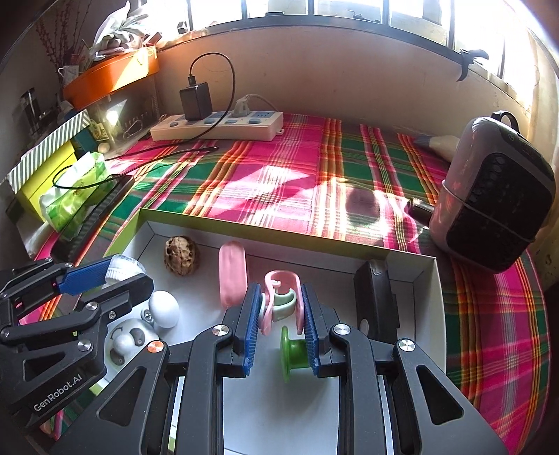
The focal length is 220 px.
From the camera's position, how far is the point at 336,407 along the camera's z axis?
9.5 centimetres

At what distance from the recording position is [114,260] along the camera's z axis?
111 mm

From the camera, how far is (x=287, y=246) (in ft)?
0.475

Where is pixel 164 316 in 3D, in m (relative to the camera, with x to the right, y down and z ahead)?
(-0.072, 0.051, 0.116)

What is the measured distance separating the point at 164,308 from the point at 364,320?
125mm

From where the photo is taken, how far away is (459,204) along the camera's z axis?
12.2 centimetres

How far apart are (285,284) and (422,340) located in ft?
0.332

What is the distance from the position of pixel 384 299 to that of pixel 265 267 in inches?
3.42

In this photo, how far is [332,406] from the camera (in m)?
0.096

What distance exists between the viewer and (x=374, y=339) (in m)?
0.101

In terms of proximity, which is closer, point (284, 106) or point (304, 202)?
point (304, 202)

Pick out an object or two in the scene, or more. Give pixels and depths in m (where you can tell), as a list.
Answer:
- black grille [495, 203]
- green spool [295, 354]: 0.102 m
- pink case [232, 273]: 0.131 m
- black block [376, 298]: 0.113 m
- walnut [182, 255]: 0.139 m
- pink clip [279, 280]: 0.128 m

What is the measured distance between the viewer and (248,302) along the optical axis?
0.322 ft

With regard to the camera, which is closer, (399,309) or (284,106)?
(399,309)

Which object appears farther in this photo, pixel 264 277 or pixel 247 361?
pixel 264 277

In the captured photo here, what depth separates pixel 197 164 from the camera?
0.871 ft

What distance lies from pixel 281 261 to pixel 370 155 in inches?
8.65

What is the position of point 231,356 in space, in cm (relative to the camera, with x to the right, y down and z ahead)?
(-1.7, 4.4, 6.9)
